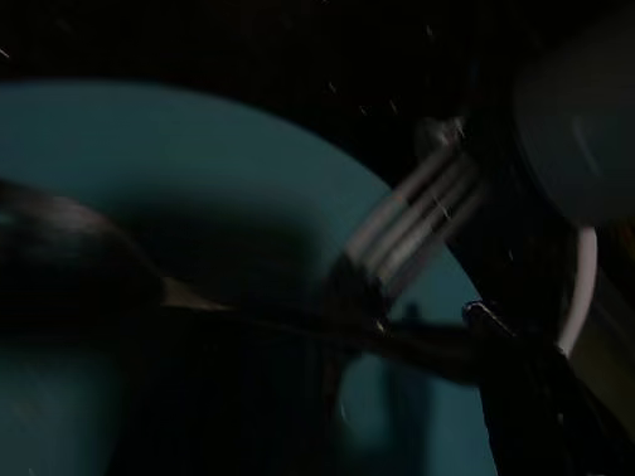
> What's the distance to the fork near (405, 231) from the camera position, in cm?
About 14.4 centimeters.
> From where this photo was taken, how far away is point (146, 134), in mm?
I'd estimate 113 millimeters.
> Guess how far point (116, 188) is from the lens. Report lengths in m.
About 0.106 meters.
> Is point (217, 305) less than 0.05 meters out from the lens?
no
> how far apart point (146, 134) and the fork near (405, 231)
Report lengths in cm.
It comes to 7.2 centimeters.
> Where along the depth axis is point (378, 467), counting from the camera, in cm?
It's 12.6 centimeters away.
